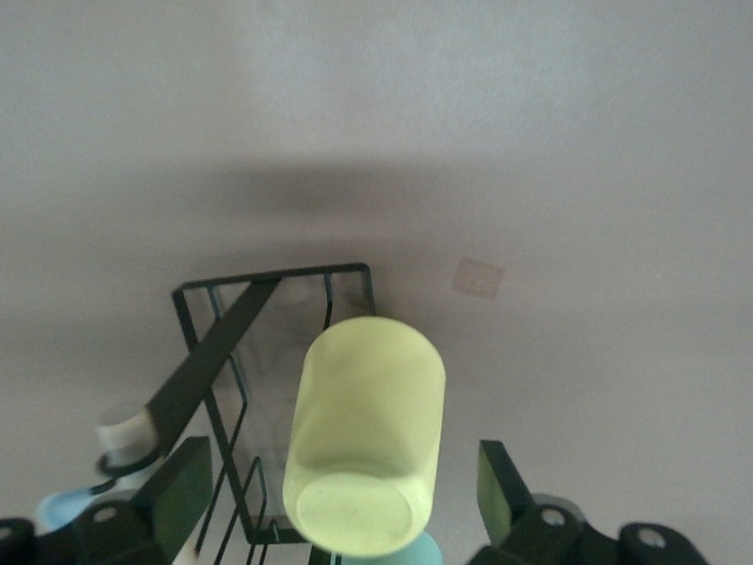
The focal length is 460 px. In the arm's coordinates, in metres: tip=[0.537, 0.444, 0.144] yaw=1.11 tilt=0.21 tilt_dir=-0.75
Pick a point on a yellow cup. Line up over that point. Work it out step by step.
Yellow cup: at (367, 420)
Where the gripper would land: (353, 429)
Gap right in the picture ~ 0.005 m
Gap up in the picture ~ 0.000 m
Picture right, in the arm's axes = (cos(yaw), sin(yaw)) = (cos(1.11), sin(1.11)) = (0.445, 0.896)
Picture up, in the arm's axes = (-sin(yaw), cos(yaw)) = (-0.896, 0.445)
Move = gap right * picture right + gap up * picture up = 0.005 * (0.445, 0.896) + 0.000 * (-0.896, 0.445) = (0.002, 0.004) m
Target = tip + move = (0.537, 0.444) + (0.002, 0.004) = (0.539, 0.448) m
Distance to move = sqrt(0.002**2 + 0.004**2) = 0.004 m
Lined up before the move (within 0.02 m)? 0.004 < 0.02, so yes
